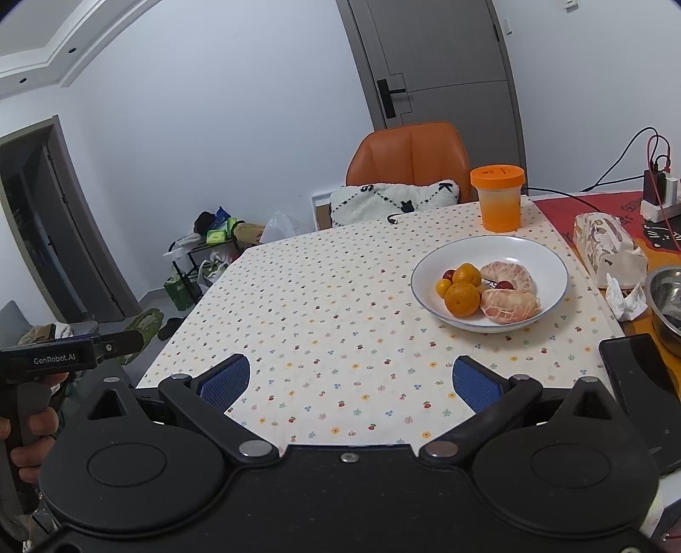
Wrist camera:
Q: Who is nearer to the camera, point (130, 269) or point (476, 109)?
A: point (476, 109)
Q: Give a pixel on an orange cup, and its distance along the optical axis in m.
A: (499, 200), 0.50 m
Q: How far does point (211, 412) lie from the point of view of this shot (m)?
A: 0.07 m
